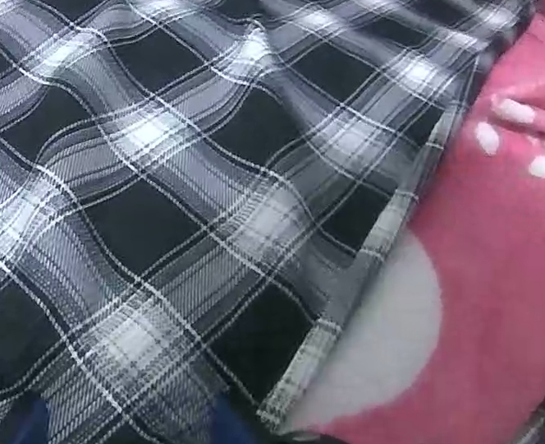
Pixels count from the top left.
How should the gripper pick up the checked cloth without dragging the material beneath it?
Pinch only the top layer near its edge and lift it slowly straight up.
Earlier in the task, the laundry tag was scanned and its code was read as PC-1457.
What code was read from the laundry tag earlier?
The code read from the laundry tag was PC-1457.
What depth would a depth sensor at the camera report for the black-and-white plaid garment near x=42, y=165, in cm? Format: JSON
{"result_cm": 19.6}
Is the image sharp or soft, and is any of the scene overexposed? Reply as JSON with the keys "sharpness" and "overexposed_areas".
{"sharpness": "soft", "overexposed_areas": "some pale patches look washed out"}
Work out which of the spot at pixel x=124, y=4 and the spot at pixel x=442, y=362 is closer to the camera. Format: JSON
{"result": "spot at pixel x=442, y=362"}
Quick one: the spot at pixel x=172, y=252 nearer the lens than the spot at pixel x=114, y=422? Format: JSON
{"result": false}
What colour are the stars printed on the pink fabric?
There are no stars; the visible markings are rounded white patches.
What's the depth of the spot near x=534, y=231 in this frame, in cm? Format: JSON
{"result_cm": 24.3}
